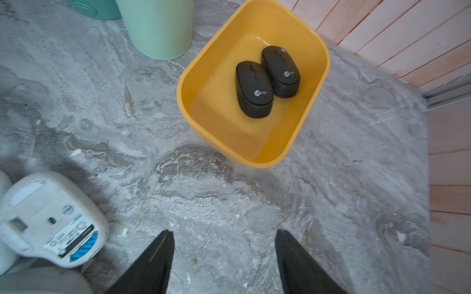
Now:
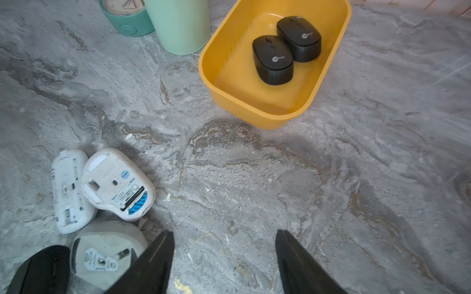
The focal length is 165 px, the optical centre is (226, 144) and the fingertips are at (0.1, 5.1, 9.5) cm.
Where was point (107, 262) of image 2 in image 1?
out of view
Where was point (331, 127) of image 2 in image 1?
[297, 166]
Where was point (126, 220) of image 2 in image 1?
[66, 268]
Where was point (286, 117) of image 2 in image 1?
[264, 165]
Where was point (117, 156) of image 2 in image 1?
[58, 185]
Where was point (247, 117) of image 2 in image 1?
[223, 152]
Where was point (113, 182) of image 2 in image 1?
[49, 220]
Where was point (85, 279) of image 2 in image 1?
out of view
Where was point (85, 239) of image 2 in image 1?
out of view
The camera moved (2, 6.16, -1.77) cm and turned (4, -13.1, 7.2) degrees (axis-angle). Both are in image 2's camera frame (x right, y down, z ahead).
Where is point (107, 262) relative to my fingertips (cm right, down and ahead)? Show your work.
Same point in image 1: out of view, so can't triangulate
Depth by eye ≈ 19.1 cm
Right of the camera ≈ -13.8 cm
Down from the camera ≈ 12.8 cm
From the fingertips = (right, down, depth) − fingertips = (-13.8, 12.8, 19.1) − (0.1, 5.1, 9.5) = (-13.9, 7.7, 9.6) cm
Between the fingers? no
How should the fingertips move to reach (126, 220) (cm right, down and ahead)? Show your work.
Same point in image 1: (66, 268)
Lens distortion: small
Without the rotation = (66, 268) rotated by (-4, 13.1, -7.2) degrees = (135, 280)
Parallax in y = 280 − 220 = 60 px
Pixels from centre = 280 − 144 = 136 px
Depth = (focal length × move down − pixels from centre × move ahead) / parallax = (165 × 6.16 − 136 × (-1.77)) / 60 = (1016.4 − (-240.72)) / 60 = 1257.12 / 60 = 21.0 cm
Right of the camera ≈ -12.7 cm
Down from the camera ≈ 9.0 cm
From the fingertips = (right, down, depth) − fingertips = (-12.7, 9.0, 21.0) − (0.1, 5.1, 9.5) = (-12.8, 3.9, 11.5) cm
Between the fingers? no
